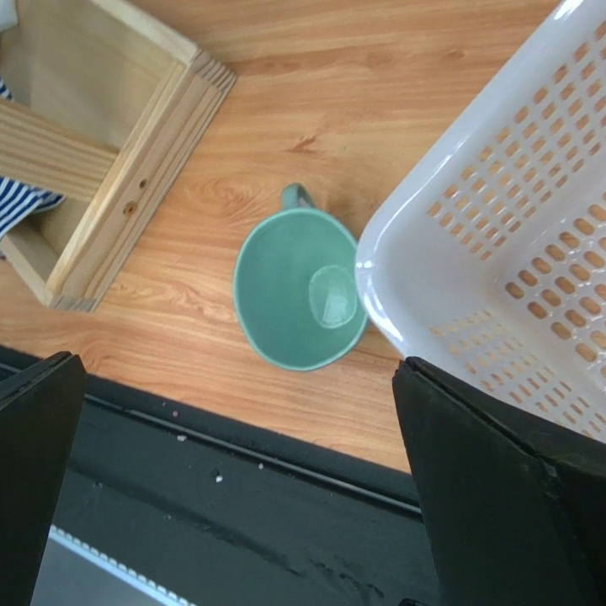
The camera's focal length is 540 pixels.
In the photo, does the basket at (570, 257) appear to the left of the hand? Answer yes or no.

no

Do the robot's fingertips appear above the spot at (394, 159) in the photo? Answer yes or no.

No.

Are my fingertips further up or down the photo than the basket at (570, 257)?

The fingertips are further down in the photo.

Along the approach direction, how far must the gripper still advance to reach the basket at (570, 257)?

4.7 inches in the pointing direction.

